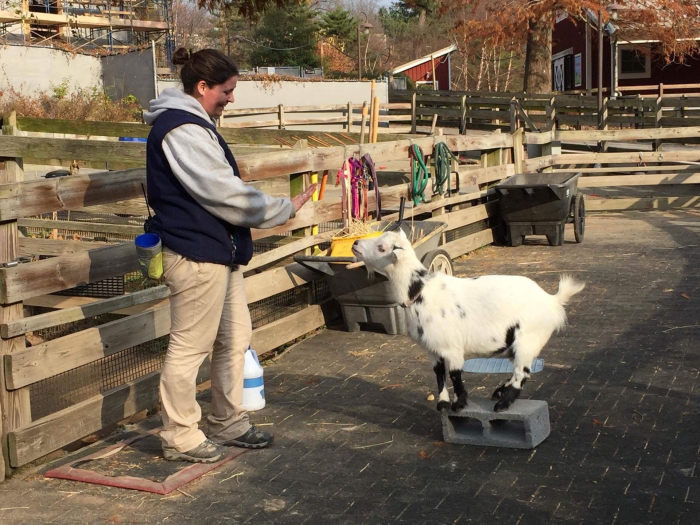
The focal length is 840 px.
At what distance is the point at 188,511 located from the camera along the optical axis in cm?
398

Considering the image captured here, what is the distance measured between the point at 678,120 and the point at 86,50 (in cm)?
2044

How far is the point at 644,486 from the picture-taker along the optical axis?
410cm

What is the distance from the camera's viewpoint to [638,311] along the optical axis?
7781 millimetres

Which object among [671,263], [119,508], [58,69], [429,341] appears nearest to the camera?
[119,508]

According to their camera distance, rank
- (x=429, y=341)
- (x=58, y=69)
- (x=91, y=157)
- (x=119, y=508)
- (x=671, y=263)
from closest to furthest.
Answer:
(x=119, y=508) → (x=429, y=341) → (x=91, y=157) → (x=671, y=263) → (x=58, y=69)

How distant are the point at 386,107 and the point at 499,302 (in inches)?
1076

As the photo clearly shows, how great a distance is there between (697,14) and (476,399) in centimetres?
3362

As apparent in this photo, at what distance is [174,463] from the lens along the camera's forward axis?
456cm

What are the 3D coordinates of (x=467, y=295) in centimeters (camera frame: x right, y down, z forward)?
(69, 19, 491)

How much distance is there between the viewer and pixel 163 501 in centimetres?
410

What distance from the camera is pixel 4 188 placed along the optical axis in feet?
14.4

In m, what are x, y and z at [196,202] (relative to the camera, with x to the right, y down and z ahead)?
(-0.79, -0.31, 4.29)

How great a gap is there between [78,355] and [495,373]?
9.37 feet

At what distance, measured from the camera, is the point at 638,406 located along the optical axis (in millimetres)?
5289

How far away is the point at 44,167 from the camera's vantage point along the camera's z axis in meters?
12.1

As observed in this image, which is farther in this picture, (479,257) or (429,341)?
(479,257)

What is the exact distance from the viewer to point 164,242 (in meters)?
4.33

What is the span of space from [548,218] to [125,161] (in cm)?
620

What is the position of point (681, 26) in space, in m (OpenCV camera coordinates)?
(13.00, -9.24, 32.91)

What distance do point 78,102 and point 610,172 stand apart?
14.5 meters

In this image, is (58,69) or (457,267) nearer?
(457,267)

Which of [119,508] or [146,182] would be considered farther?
[146,182]
